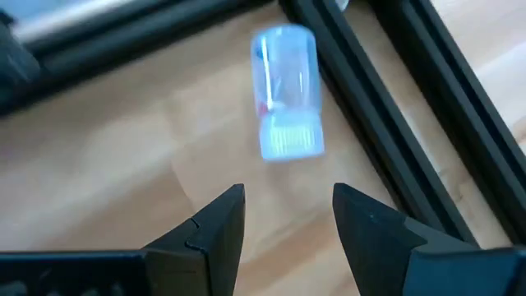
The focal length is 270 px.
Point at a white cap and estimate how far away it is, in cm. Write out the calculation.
Location: (291, 131)
Edges: (260, 138), (322, 131)
Size in pixels = √((322 − 260)² + (138 − 131)²) = 62 px
Real size ≈ 3.3 cm
Distance from the camera = focal length × real size ÷ size in pixels = 270 × 3.3 ÷ 62 = 14.4 cm
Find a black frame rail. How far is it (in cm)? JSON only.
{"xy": [479, 134], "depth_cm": 15.2}
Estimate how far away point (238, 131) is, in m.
0.152
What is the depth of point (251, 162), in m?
0.153
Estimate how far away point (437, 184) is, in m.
0.144
